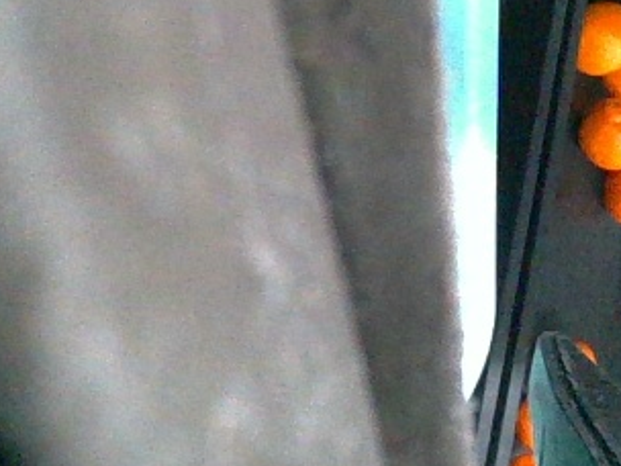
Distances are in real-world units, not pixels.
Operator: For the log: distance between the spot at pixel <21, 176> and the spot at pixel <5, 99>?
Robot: The spot at pixel <21, 176> and the spot at pixel <5, 99> are 0.005 m apart.
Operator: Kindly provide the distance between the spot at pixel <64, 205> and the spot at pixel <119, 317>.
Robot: The 3D distance between the spot at pixel <64, 205> and the spot at pixel <119, 317> comes to 0.009 m.
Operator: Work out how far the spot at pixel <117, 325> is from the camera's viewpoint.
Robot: The spot at pixel <117, 325> is at a depth of 0.060 m.
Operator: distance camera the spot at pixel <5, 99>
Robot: The picture puts the spot at pixel <5, 99> at a depth of 0.055 m.
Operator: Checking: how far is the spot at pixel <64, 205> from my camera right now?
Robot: The spot at pixel <64, 205> has a depth from the camera of 0.057 m.
